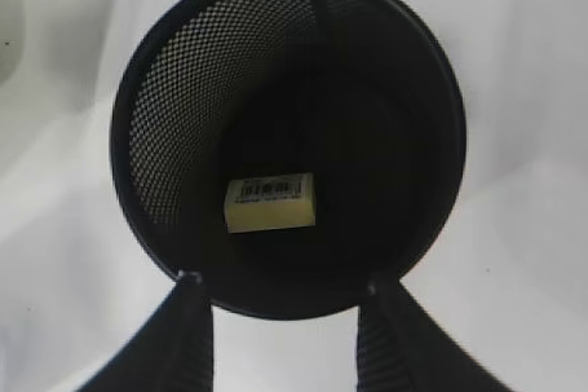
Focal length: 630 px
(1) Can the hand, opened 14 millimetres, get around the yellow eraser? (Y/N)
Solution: N
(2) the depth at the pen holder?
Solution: Approximately 159 millimetres.
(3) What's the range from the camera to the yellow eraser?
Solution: 220 millimetres or so.
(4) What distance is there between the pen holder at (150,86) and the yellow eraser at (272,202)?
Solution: The distance is about 76 millimetres.
